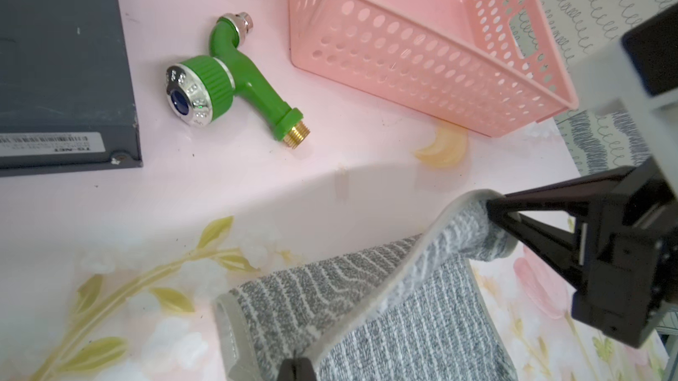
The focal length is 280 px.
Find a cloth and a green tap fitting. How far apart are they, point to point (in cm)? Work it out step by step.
Cloth: pixel (380, 351), depth: about 21.1 cm
Green tap fitting: pixel (222, 74), depth: about 18.3 cm
Difference in the image plane: about 21.3 cm
Depth difference = 21.1 - 18.3 = 2.8 cm
Total distance = sqrt(difference in the image plane^2 + depth difference^2) = sqrt(21.3^2 + 2.8^2) = 21.5 cm
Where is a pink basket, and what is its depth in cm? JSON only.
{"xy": [411, 36], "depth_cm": 22.7}
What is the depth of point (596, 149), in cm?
50.5
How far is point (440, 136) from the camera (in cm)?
32.9
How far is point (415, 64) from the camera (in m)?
0.255
